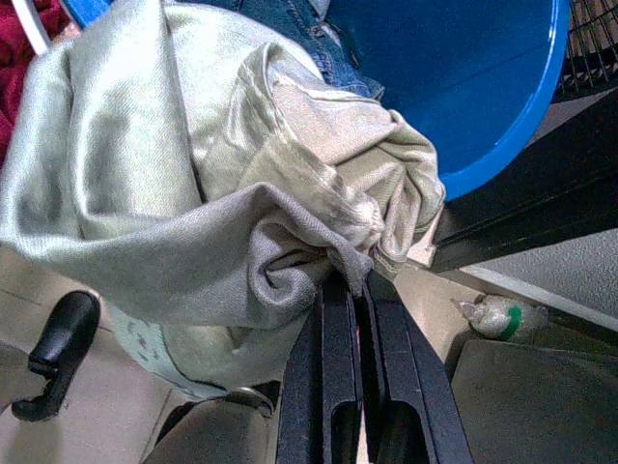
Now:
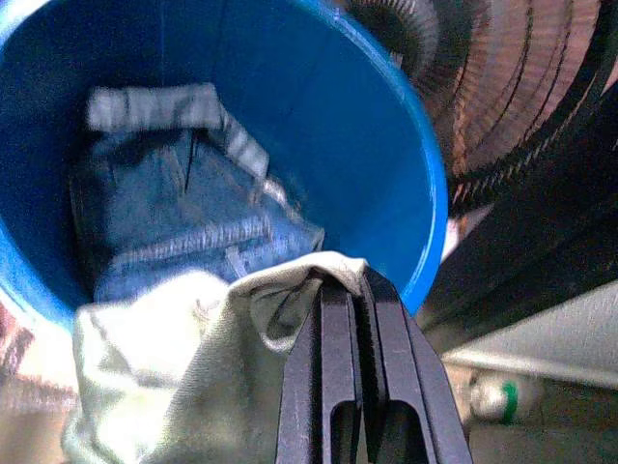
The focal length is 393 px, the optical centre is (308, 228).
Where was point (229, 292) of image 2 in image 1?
moved
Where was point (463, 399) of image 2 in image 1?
[465, 314]
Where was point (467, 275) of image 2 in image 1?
[523, 183]
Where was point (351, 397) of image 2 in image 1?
on the gripper
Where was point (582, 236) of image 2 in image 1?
out of view
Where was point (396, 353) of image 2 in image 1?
on the gripper
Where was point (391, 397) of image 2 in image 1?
on the gripper
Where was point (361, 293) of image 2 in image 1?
on the gripper
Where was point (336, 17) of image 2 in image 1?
out of view
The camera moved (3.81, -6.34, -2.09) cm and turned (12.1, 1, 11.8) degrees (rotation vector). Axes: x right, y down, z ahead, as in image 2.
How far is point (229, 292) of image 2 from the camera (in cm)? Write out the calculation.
Same point in image 1: it moved, so can't triangulate
Estimated depth: about 9.4 cm
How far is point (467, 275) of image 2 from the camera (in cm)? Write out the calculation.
Same point in image 1: (523, 183)
Lens distortion: small
Without the rotation = (523, 183) rotated by (-12.1, -1, -11.8) degrees = (506, 224)
Disparity in y = 224 - 275 = -51 px
Pixels from centre = 224 - 228 = -4 px
Depth = (focal length * move down - pixels from centre * move ahead) / disparity = (393 * (-6.34) - (-4) * (-2.09)) / (-51) = (-2491.62 - 8.36) / (-51) = -2499.98 / (-51) = 49.0 cm
